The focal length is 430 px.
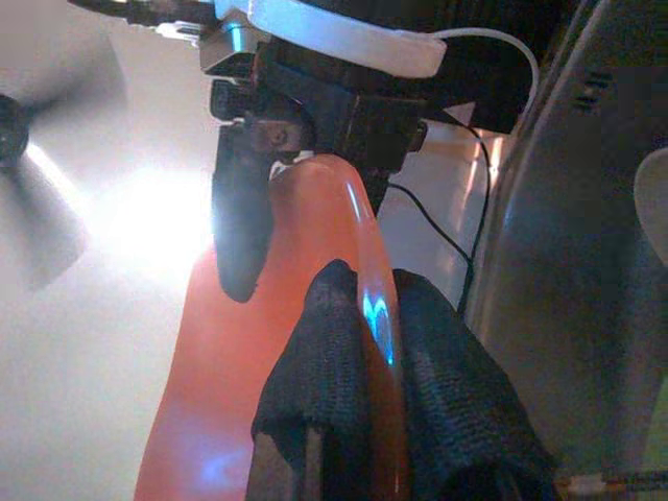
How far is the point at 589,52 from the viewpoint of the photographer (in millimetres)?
387

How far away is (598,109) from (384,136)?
396 mm

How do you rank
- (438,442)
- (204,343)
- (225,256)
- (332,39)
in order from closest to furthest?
1. (438,442)
2. (332,39)
3. (225,256)
4. (204,343)

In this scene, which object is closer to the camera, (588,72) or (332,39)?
(332,39)

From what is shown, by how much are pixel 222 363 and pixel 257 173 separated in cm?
11.2

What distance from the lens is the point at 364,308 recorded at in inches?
2.93

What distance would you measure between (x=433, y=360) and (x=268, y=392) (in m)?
0.025

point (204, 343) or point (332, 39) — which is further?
point (204, 343)

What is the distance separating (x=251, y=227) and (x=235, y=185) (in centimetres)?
1.8

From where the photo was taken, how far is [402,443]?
0.198 feet

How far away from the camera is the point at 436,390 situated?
0.058 meters

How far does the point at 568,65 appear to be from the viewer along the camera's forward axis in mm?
412

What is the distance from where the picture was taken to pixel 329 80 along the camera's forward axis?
125 millimetres

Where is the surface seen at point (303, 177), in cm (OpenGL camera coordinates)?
(-1.0, 2.2, -12.5)

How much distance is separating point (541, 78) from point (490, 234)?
20.7 centimetres

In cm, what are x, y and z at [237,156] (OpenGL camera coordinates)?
(-3.5, 3.3, -14.5)

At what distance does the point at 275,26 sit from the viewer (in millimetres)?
116

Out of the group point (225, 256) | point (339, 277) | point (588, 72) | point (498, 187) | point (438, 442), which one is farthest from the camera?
point (498, 187)

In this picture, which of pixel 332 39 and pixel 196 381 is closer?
pixel 332 39

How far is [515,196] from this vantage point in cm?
54.0

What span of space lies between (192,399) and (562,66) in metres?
0.454

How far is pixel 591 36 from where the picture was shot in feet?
1.233

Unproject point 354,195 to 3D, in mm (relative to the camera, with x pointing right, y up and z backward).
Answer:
(4, 13, -97)
